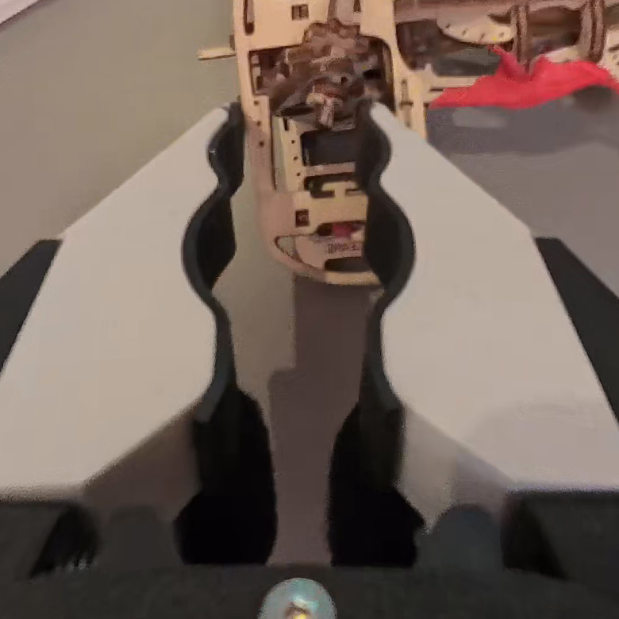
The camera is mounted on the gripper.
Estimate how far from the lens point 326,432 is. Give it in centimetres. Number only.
19.1

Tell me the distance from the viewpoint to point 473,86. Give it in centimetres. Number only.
15.4

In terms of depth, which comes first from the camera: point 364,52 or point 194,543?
point 364,52

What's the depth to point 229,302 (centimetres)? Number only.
19.3

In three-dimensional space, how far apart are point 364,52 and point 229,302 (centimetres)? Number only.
8.6

